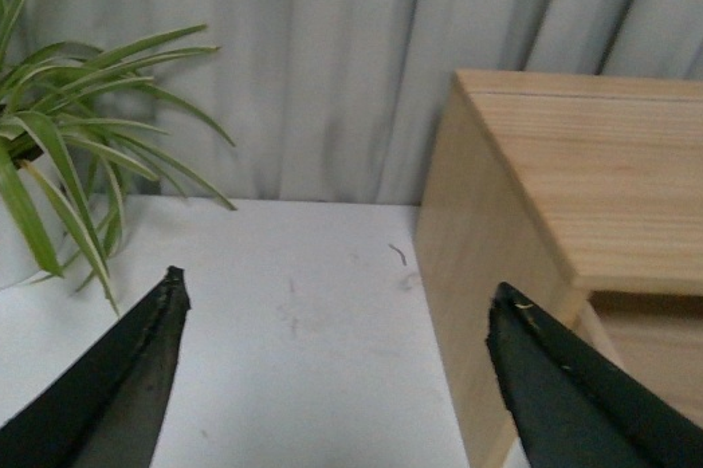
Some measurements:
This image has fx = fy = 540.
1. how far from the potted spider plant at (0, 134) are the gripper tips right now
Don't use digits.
Thirty-nine centimetres.
